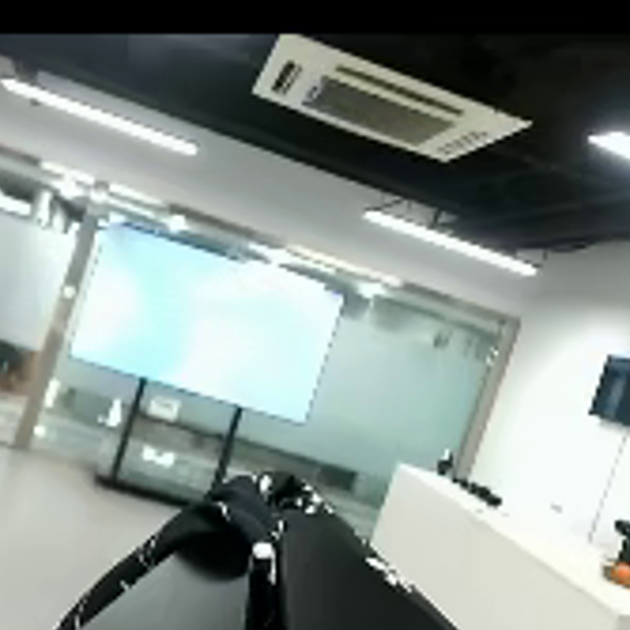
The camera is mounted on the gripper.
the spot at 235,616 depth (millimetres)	108
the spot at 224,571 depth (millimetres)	122
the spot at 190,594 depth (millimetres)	116
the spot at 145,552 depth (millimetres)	132
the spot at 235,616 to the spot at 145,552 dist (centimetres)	3
